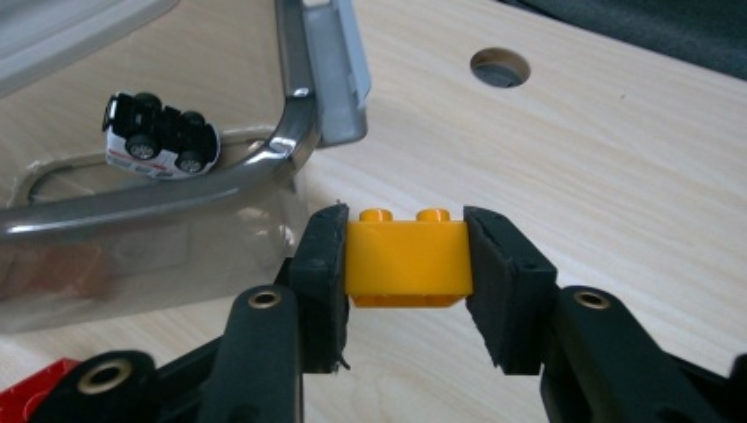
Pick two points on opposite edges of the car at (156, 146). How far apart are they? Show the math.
True size ~ 4.6 cm
Edges: (147, 176), (170, 107)
Size in pixels = sqrt((170 - 147)**2 + (176 - 107)**2) = 73 px
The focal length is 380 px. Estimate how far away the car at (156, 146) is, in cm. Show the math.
Depth = focal length * true size / size in pixels = 380 * 4.6 / 73 = 23.9 cm
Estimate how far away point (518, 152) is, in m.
0.274
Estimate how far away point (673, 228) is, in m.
0.243
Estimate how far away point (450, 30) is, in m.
0.344
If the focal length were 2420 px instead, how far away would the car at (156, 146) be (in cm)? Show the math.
Depth = focal length * true size / size in pixels = 2420 * 4.6 / 73 = 152.5 cm
